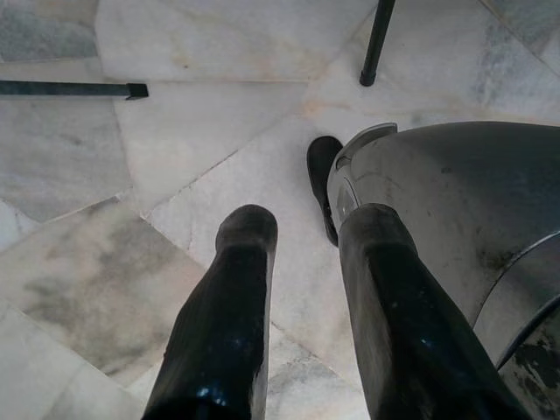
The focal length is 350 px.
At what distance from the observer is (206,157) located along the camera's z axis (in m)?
0.58

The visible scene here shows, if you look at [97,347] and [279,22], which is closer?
[279,22]

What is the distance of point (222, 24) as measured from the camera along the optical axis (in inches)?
21.26

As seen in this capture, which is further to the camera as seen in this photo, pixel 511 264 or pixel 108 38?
pixel 108 38

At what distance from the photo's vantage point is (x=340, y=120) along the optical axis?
56.6cm

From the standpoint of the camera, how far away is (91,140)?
0.57 meters

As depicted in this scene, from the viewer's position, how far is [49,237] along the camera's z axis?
605mm

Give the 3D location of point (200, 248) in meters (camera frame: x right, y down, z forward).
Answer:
(-0.134, 0.061, 0.604)

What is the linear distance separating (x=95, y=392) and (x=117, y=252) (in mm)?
281

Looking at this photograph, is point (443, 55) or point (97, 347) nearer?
point (443, 55)

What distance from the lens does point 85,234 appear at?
1.975ft

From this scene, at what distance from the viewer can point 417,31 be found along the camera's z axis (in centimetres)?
54.1

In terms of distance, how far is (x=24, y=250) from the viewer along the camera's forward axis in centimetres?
61.1

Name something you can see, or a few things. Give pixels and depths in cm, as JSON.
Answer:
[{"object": "marble floor", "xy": [174, 131], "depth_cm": 57.1}]

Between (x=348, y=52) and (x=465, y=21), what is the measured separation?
18.6 centimetres

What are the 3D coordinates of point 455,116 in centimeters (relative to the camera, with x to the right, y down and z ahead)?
(28.5, -15.6, 56.3)

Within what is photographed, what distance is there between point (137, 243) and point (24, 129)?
26.1 cm

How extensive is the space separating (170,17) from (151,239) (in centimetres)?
35.7
